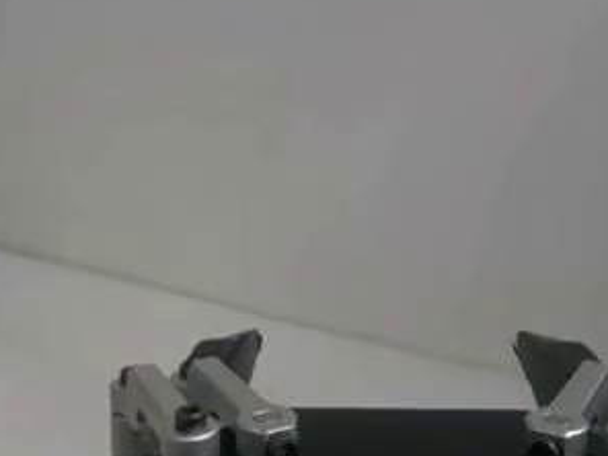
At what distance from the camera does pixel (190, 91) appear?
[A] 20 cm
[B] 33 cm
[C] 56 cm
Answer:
C
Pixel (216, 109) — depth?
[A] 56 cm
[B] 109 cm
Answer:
A
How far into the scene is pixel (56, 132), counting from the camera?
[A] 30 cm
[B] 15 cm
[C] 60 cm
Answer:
C
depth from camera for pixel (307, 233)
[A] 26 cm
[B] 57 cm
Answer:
B
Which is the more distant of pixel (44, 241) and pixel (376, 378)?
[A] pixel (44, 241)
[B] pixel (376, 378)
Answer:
A
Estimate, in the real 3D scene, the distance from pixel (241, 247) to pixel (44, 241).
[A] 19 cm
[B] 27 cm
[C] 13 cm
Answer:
A
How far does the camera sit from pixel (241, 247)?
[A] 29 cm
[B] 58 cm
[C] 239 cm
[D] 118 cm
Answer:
B
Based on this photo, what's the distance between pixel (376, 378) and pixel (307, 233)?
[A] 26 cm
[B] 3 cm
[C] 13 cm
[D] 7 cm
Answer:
C
